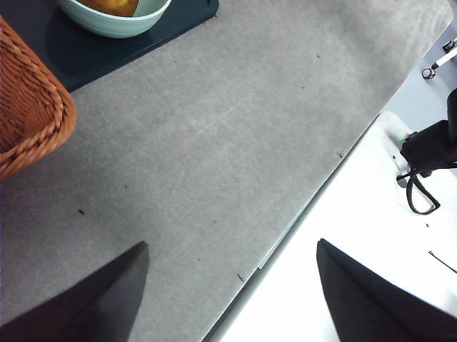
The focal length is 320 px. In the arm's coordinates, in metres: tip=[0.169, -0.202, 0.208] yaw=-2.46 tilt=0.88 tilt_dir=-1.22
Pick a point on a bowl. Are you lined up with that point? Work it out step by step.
Bowl: at (107, 25)
Going straight down, the gripper lands at: (155, 295)
Gap right in the image ≈ -0.078 m
Gap up in the image ≈ 0.228 m
Image right, in the arm's axes = (cos(yaw), sin(yaw)) = (cos(-2.46), sin(-2.46)) = (-0.777, -0.630)
Image up, in the arm's axes = (-sin(yaw), cos(yaw)) = (0.630, -0.777)
Move = gap right * image right + gap up * image up = -0.078 * (-0.777, -0.630) + 0.228 * (0.630, -0.777) = (0.204, -0.128) m
Goal = tip + move = (0.169, -0.202) + (0.204, -0.128) = (0.373, -0.330) m
Distance to move = sqrt(0.204^2 + (-0.128)^2) = 0.241 m
Lined up (within 0.02 m)? 0.241 >= 0.02, so no
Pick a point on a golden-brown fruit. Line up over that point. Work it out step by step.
Golden-brown fruit: at (126, 11)
Going straight down, the gripper lands at: (155, 295)
Gap right in the image ≈ -0.065 m
Gap up in the image ≈ 0.263 m
Image right, in the arm's axes = (cos(yaw), sin(yaw)) = (cos(-2.46), sin(-2.46)) = (-0.777, -0.630)
Image up, in the arm's axes = (-sin(yaw), cos(yaw)) = (0.630, -0.777)
Move = gap right * image right + gap up * image up = -0.065 * (-0.777, -0.630) + 0.263 * (0.630, -0.777) = (0.216, -0.163) m
Goal = tip + move = (0.169, -0.202) + (0.216, -0.163) = (0.385, -0.365) m
Distance to move = sqrt(0.216^2 + (-0.163)^2) = 0.271 m
Lined up to begin with (within 0.02 m)? 0.271 >= 0.02, so no
